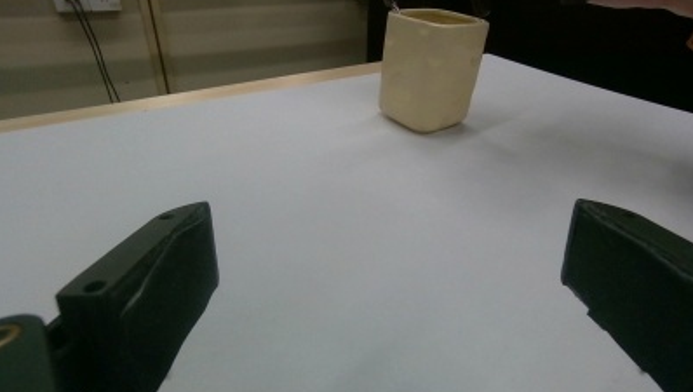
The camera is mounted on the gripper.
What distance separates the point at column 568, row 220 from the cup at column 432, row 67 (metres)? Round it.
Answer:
Close to 0.18 metres.
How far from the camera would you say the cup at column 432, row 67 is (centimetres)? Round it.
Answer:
About 35 centimetres.
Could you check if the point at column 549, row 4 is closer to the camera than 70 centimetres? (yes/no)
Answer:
No.
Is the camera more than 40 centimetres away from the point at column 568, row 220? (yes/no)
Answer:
No.
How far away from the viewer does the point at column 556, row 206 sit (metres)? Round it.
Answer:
Roughly 0.30 metres from the viewpoint.
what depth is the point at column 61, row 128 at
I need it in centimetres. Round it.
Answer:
About 36 centimetres.
